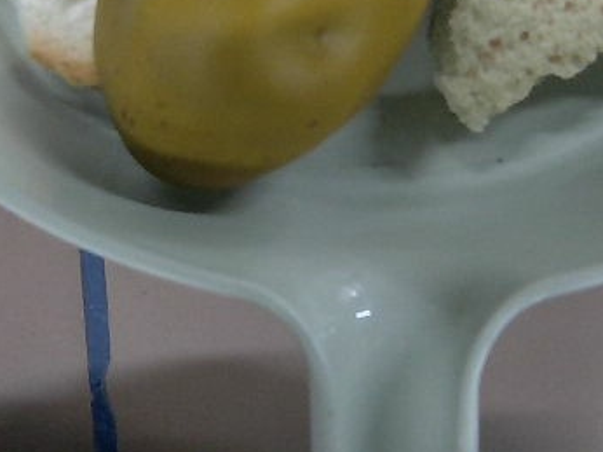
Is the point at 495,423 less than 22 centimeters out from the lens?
No.
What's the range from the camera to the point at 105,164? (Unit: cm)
17.3 centimeters.
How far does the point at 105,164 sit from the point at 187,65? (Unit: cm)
5.3 centimeters.
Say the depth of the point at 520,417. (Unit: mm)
370 millimeters.
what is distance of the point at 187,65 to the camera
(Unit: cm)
12.8 centimeters.
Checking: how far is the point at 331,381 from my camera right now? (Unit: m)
0.141 meters.
